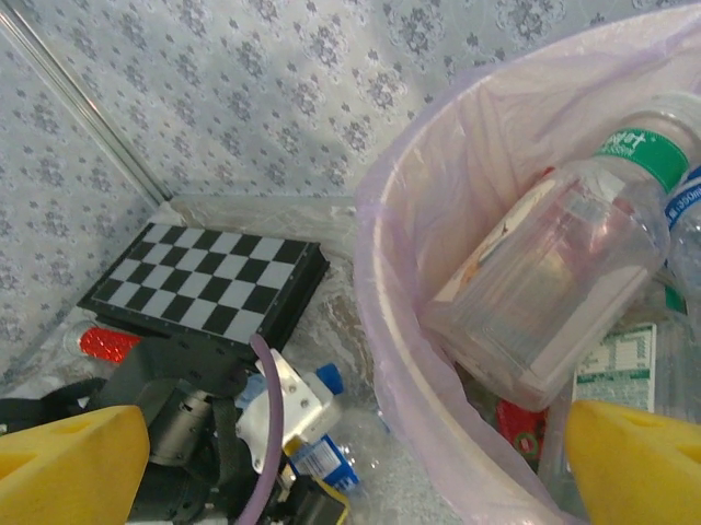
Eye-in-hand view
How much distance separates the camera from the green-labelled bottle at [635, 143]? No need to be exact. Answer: 19 centimeters
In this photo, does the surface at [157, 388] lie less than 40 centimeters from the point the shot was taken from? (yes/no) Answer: yes
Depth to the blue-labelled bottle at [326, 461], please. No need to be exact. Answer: 37 centimeters
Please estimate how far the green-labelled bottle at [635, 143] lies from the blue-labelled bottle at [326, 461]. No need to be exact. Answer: 32 centimeters
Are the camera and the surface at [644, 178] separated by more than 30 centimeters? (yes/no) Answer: no
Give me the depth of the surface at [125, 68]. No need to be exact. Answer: 66 centimeters
